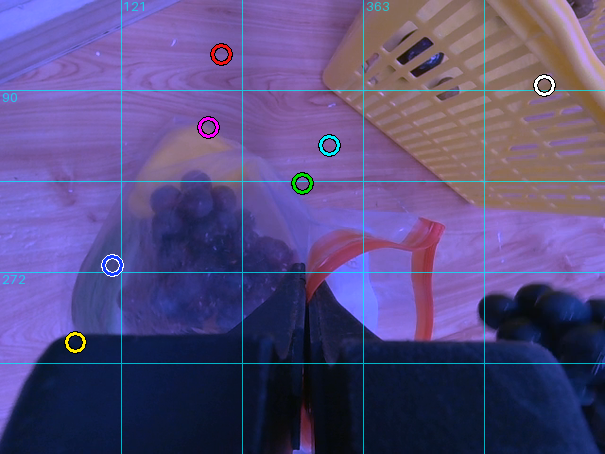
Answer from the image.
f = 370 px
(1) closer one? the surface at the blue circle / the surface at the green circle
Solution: the surface at the blue circle
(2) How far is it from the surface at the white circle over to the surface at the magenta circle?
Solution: 267 millimetres
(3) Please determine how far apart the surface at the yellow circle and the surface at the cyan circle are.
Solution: 376 millimetres
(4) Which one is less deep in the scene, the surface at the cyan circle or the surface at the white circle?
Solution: the surface at the white circle
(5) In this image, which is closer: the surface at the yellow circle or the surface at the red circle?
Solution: the surface at the yellow circle
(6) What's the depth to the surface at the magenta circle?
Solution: 344 millimetres
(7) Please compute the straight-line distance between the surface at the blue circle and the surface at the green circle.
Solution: 190 millimetres
